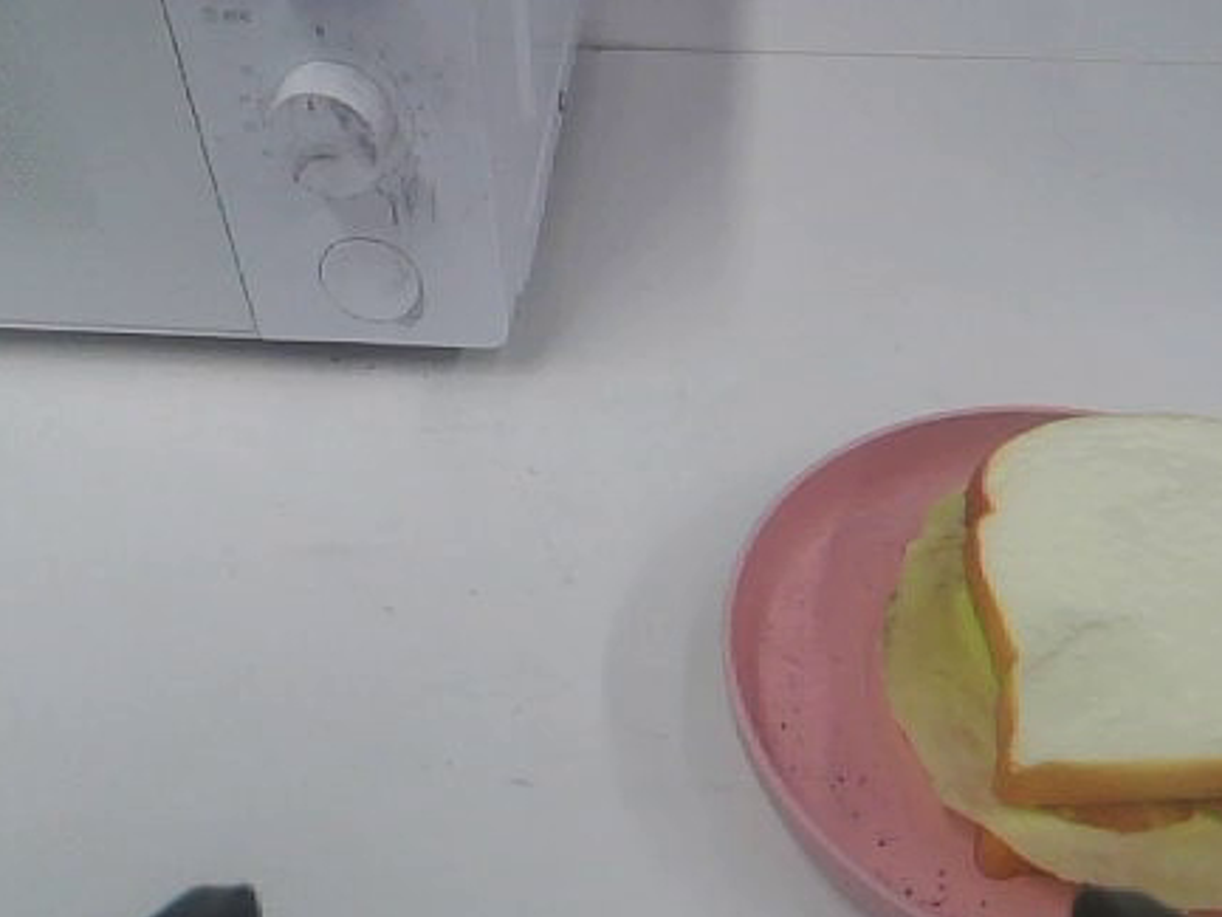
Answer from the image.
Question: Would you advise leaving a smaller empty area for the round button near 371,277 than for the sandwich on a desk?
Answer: yes

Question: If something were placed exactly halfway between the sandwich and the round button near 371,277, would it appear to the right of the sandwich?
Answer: no

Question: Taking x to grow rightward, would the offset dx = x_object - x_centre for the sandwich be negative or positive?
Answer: positive

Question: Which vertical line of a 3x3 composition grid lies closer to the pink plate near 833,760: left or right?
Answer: right

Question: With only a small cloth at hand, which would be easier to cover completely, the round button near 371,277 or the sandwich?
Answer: the round button

